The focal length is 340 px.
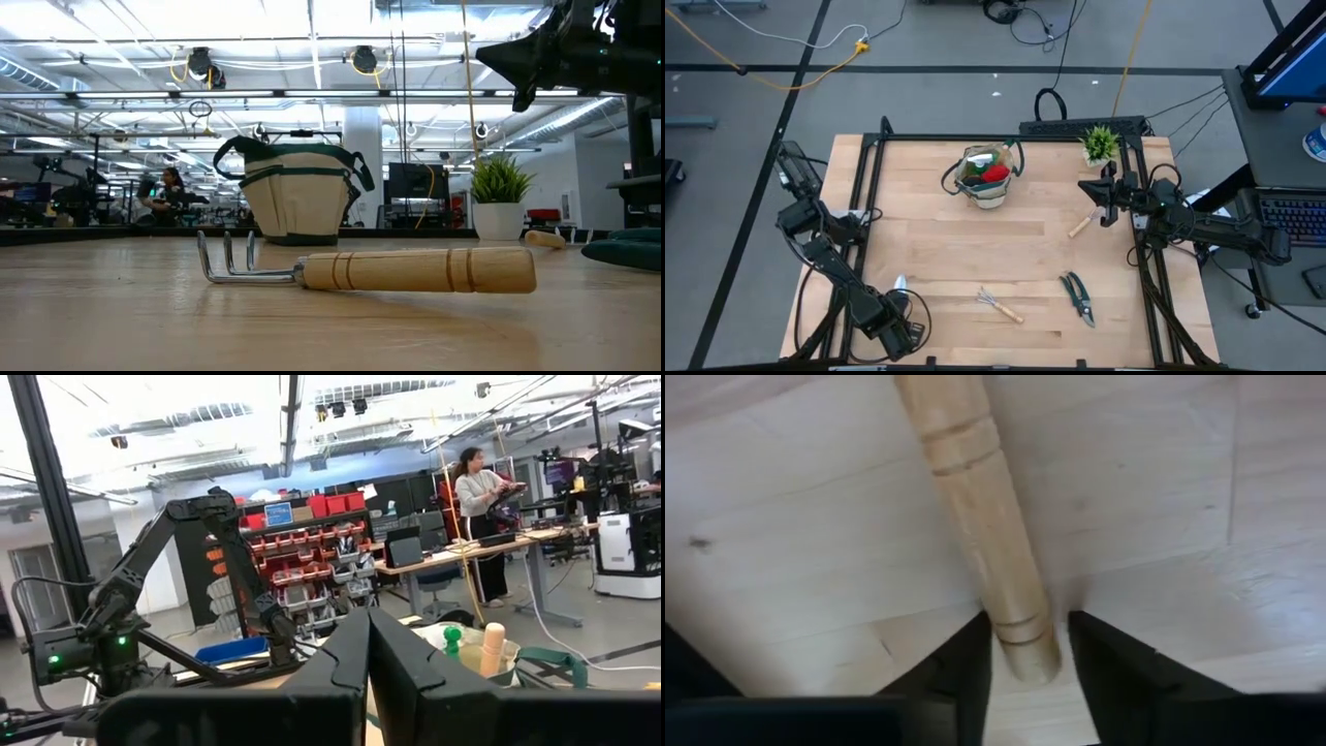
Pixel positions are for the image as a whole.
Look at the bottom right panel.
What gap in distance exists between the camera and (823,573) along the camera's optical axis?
96 millimetres

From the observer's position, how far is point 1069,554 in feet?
0.28

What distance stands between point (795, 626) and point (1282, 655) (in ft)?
0.49

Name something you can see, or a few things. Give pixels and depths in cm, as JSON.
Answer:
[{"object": "wooden handle", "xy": [979, 530], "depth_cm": 7.2}]

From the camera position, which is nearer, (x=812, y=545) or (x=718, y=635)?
(x=812, y=545)

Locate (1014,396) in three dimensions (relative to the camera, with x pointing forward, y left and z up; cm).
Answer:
(6.9, -0.3, 3.5)

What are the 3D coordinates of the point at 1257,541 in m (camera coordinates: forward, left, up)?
(0.081, -0.063, 0.005)

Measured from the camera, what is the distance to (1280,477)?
0.07 m

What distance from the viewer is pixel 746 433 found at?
0.255 feet

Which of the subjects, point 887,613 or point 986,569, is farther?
point 887,613

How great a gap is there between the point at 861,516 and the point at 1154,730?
0.08 metres

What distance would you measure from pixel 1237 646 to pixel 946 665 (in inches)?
3.39

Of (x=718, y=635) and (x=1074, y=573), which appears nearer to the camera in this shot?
(x=1074, y=573)

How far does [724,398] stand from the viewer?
0.243 ft

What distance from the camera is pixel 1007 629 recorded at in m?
0.09

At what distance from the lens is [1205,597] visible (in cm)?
9.0

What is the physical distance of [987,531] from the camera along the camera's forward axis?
7.2 centimetres

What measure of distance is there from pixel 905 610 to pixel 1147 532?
0.07m
